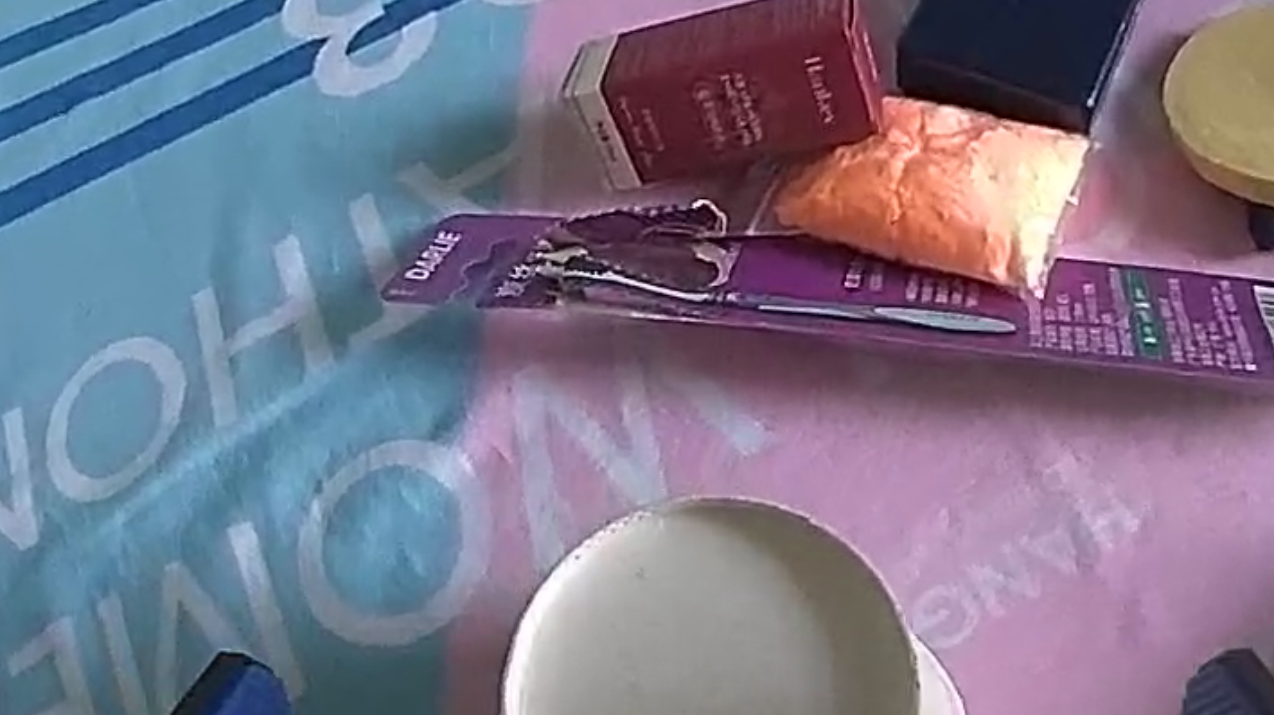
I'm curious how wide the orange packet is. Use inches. 2.2 inches.
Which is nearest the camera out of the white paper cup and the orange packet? The white paper cup.
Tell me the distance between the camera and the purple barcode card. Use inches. 9.0 inches.
